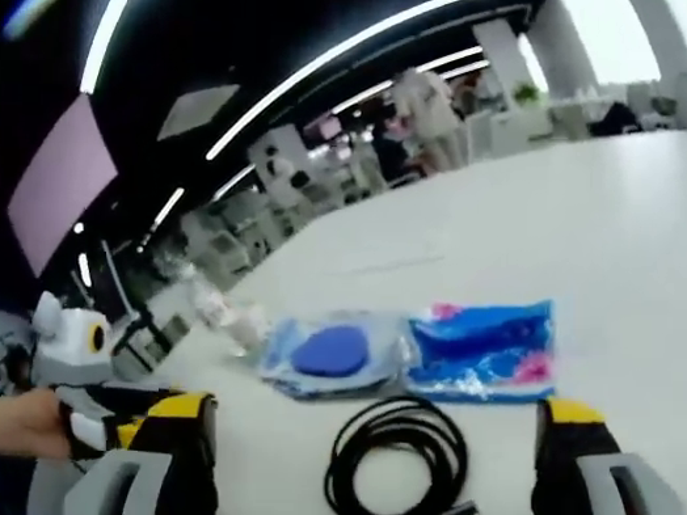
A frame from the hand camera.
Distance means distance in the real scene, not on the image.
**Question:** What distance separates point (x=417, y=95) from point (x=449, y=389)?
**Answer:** 2.629 m

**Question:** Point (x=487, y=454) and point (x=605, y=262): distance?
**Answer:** 0.245 m

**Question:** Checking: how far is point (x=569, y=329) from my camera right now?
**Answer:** 0.177 m

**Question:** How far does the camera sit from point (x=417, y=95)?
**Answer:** 2.188 m

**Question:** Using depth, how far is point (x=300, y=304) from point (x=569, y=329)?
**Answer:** 0.431 m

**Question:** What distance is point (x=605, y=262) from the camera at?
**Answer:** 0.206 m

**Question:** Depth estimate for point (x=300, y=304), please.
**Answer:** 0.508 m

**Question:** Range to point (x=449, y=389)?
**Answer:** 0.195 m

